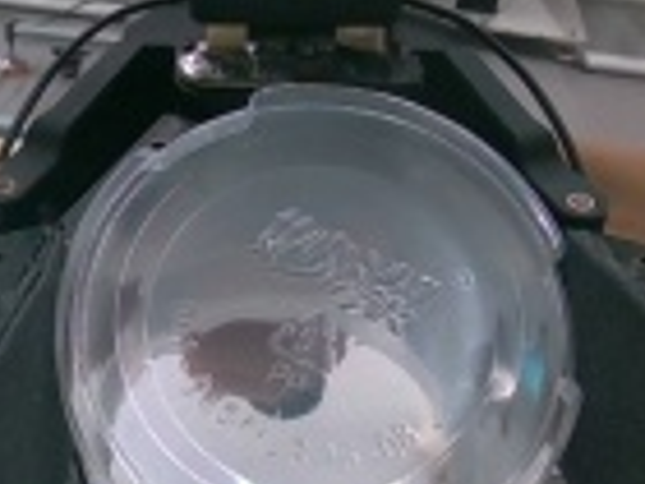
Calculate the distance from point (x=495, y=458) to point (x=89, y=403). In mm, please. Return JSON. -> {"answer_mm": 37}
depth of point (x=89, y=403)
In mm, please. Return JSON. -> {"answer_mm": 87}
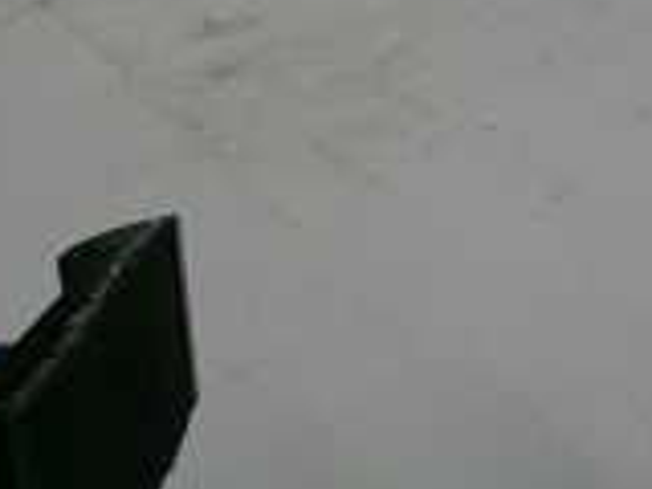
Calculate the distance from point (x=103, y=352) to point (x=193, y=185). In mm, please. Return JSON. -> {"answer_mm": 141}
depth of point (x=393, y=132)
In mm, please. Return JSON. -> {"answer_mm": 222}
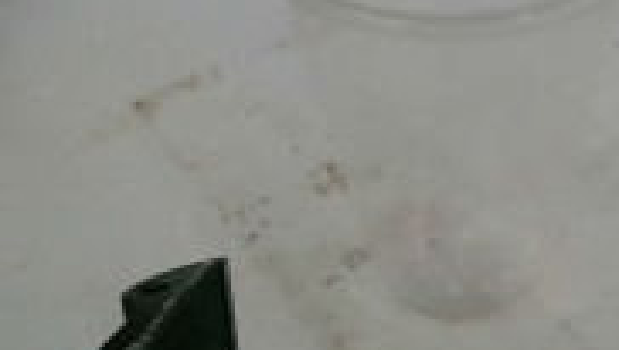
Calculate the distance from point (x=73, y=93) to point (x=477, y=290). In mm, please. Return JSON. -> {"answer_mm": 154}
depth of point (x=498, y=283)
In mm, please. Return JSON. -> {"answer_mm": 186}
